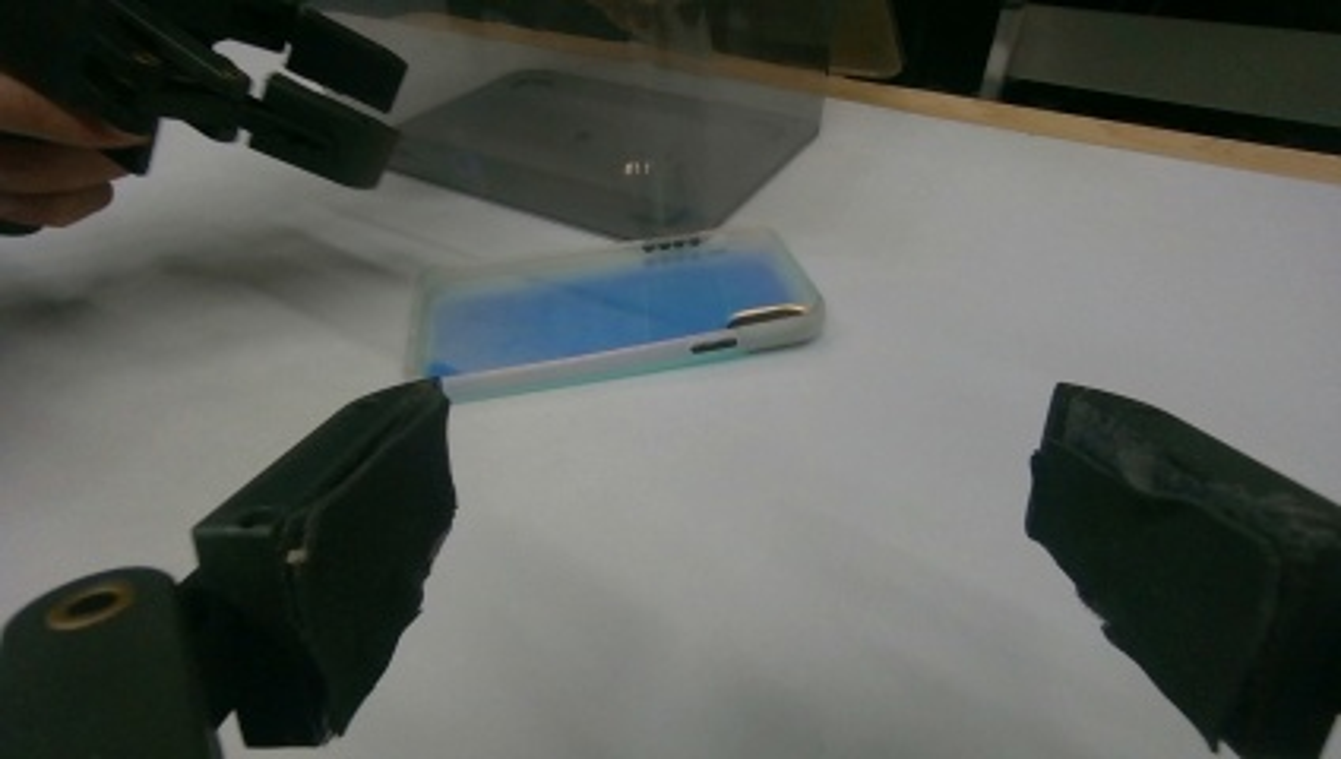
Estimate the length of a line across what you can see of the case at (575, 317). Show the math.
Real size: about 15.4 cm
Opposite edges: (409, 344), (809, 280)
Apparent size = sqrt((809 - 409)^2 + (344 - 280)^2) = 405 px
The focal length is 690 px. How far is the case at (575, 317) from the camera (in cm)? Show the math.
Depth = focal length * real size / apparent size = 690 * 15.4 / 405 = 26.2 cm
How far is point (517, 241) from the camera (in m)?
0.30
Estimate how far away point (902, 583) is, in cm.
17.4
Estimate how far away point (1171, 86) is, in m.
1.39
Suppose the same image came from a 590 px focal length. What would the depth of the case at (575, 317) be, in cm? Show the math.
Depth = focal length * real size / apparent size = 590 * 15.4 / 405 = 22.4 cm
